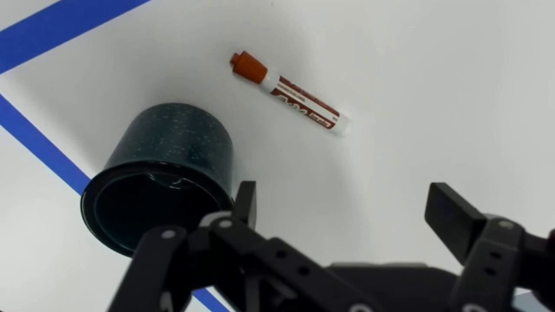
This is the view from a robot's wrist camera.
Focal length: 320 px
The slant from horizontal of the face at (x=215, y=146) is 86°.
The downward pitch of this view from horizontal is 54°.
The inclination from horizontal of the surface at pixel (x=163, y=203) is 89°.
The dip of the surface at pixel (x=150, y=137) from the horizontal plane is 88°.
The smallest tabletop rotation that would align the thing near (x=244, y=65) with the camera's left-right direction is 36°.
